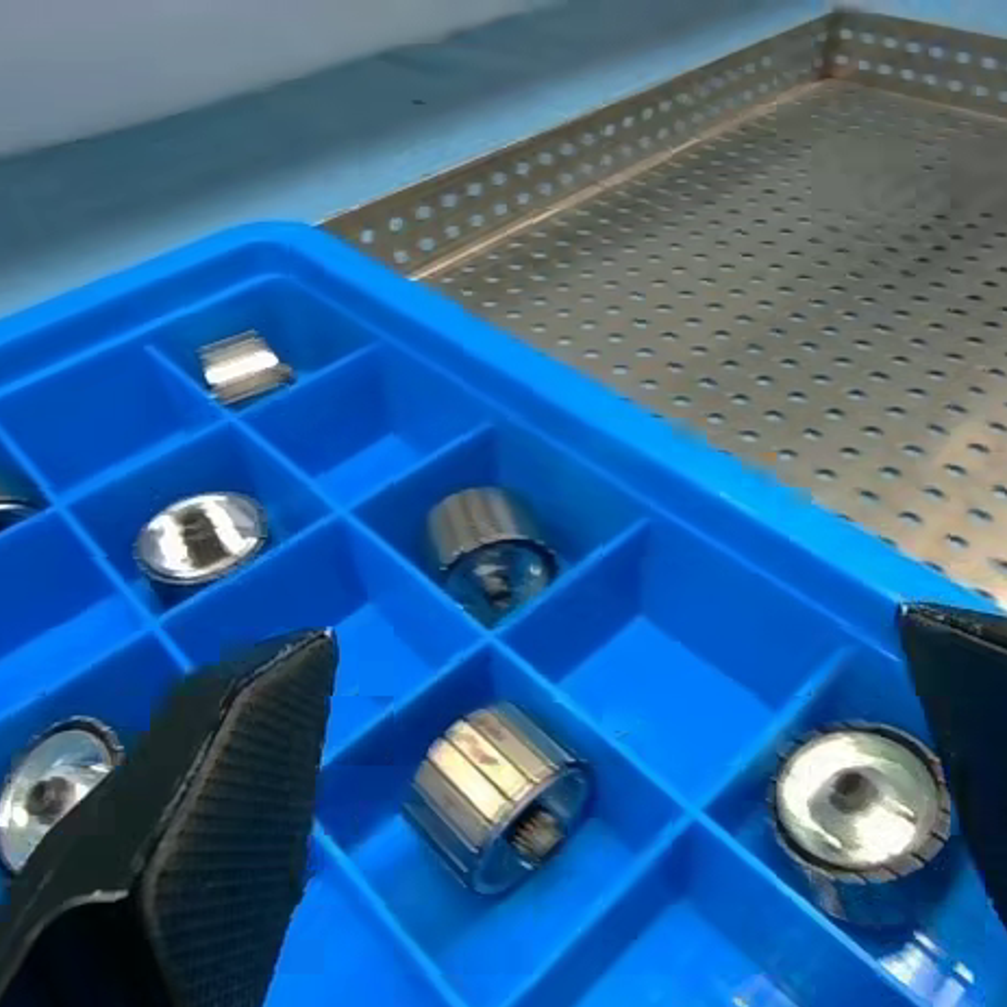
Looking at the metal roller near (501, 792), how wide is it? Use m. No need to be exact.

0.03 m.

